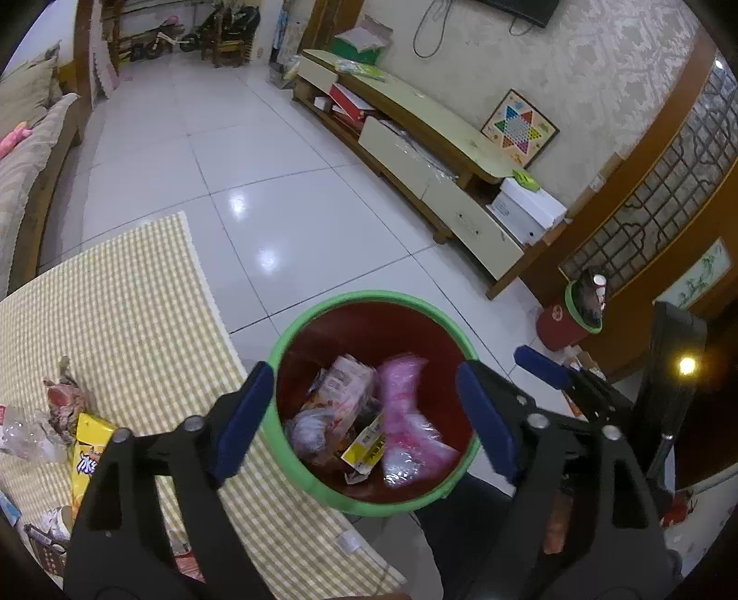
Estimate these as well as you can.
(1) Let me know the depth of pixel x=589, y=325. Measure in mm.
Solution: 847 millimeters
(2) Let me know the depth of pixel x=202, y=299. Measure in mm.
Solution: 281 millimeters
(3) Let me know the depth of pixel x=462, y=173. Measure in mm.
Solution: 984 millimeters
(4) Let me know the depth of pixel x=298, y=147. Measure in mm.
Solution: 1301 millimeters
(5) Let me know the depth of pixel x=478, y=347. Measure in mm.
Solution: 951 millimeters
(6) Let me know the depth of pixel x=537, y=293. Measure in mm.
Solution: 1223 millimeters
